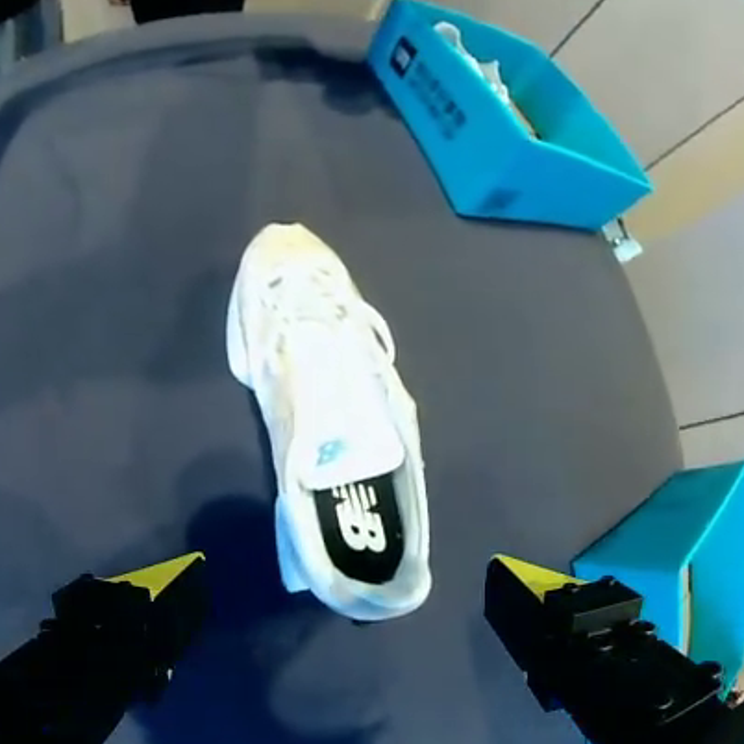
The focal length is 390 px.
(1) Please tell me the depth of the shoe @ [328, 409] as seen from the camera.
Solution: Around 8.2 inches.
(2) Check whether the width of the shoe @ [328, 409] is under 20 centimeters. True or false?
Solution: True.
